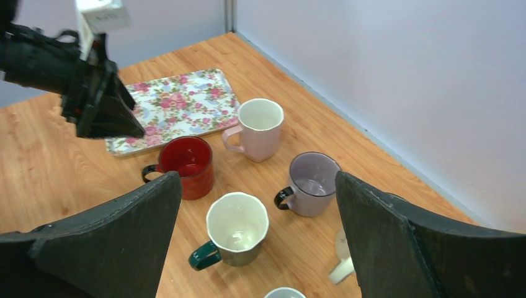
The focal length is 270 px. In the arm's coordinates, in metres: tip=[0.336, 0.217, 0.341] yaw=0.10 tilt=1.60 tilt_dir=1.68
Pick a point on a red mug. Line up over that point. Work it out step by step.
Red mug: pixel (185, 155)
Where the gripper would land: below the image
Offset right in the image ≈ -0.111 m
Offset up in the image ≈ 0.230 m
Image right, in the arm's axes = (cos(yaw), sin(yaw)) = (cos(0.10), sin(0.10)) = (0.995, 0.100)
Image up, in the arm's axes = (-sin(yaw), cos(yaw)) = (-0.100, 0.995)
Move = offset right × image right + offset up × image up = -0.111 × (0.995, 0.100) + 0.230 × (-0.100, 0.995) = (-0.133, 0.218) m
New position = tip + move = (0.336, 0.217) + (-0.133, 0.218) = (0.203, 0.435) m
Length of the move = √((-0.133)² + 0.218²) = 0.255 m
Lined up before the move (within 0.02 m)? 0.255 ≥ 0.02, so no
